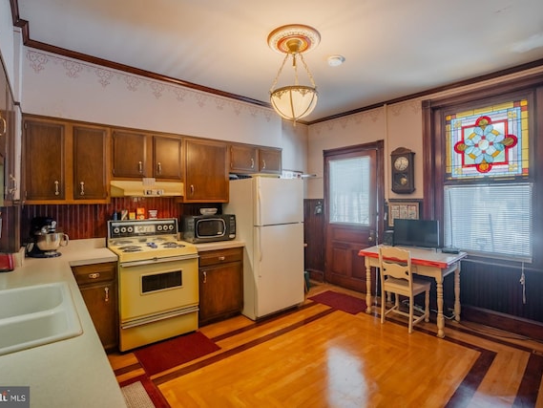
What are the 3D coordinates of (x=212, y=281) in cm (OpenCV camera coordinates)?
(-66, 85, 332)

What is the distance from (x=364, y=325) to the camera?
3319mm

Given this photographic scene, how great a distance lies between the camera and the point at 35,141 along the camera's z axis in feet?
8.53

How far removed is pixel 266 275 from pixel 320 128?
269 cm

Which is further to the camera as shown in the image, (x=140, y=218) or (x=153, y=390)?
(x=140, y=218)

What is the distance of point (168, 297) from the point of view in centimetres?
291

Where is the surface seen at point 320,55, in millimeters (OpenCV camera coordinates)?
(454, -1382, 2816)

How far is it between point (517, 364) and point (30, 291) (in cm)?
363

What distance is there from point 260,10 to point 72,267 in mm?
2480

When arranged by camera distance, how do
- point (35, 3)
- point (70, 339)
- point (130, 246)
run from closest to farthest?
point (70, 339)
point (35, 3)
point (130, 246)

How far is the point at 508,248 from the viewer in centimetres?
320

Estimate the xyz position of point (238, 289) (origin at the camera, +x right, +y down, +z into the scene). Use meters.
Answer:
(-0.39, 1.01, 3.53)

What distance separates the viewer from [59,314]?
53.0 inches

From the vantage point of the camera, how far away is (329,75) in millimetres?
3246

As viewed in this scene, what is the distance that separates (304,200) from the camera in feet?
16.8

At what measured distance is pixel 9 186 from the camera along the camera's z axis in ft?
6.24

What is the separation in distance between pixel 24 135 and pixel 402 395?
3611mm

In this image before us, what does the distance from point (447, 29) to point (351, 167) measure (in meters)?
2.31

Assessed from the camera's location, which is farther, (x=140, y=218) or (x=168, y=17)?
(x=140, y=218)

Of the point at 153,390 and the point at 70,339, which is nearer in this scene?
the point at 70,339

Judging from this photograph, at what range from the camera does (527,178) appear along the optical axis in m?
3.06

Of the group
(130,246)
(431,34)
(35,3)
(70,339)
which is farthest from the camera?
(130,246)

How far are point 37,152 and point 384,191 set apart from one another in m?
3.91
